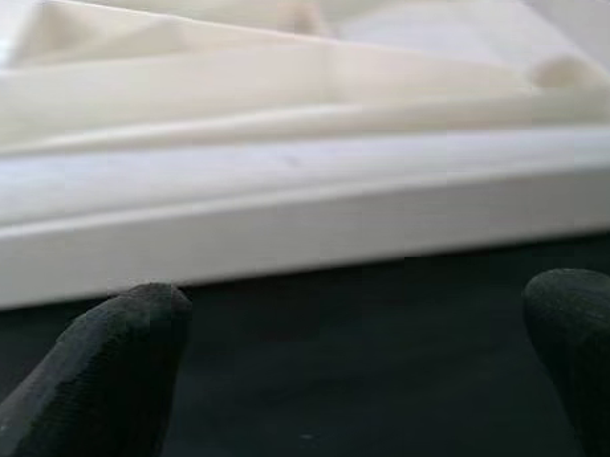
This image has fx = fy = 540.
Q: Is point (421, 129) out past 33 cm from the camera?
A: No.
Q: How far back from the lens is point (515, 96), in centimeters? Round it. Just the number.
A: 22
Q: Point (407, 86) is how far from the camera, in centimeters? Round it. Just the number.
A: 26
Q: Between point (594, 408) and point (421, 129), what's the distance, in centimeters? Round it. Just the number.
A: 16
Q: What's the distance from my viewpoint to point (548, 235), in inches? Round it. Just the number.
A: 8
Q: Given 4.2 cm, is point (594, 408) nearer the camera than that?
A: No.
